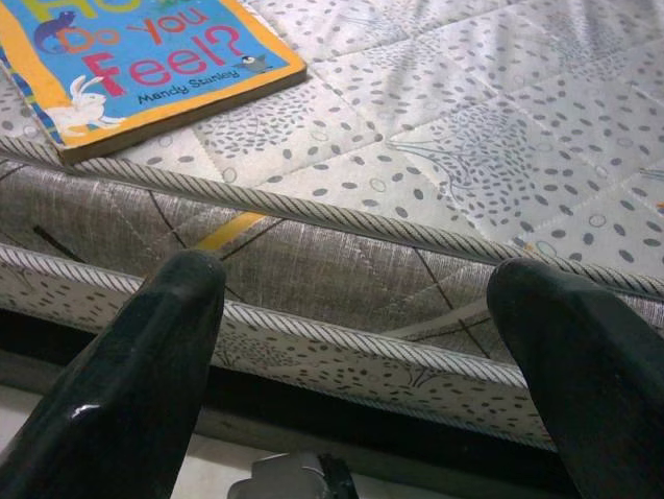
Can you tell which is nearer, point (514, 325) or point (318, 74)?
point (514, 325)

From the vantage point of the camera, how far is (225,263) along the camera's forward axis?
24.6 cm

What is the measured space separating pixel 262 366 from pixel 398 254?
184mm

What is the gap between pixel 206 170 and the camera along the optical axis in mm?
249

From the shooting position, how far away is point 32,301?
1.099 ft

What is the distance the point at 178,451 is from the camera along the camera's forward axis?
0.248 ft

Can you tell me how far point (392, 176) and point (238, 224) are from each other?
96mm

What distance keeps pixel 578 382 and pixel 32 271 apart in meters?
0.326

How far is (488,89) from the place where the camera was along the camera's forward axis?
314mm

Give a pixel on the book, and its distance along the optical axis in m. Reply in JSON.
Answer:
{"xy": [134, 45], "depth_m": 0.293}

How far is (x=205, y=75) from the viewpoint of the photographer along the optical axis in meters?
0.286

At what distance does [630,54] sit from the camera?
1.167 ft

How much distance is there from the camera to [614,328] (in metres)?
0.066

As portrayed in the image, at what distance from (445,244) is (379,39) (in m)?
0.211

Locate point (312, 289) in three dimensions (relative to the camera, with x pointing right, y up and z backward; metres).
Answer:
(-0.012, -0.023, -0.244)

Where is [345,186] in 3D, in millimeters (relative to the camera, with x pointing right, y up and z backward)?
(8, 37, -248)

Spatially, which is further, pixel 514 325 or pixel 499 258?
pixel 499 258
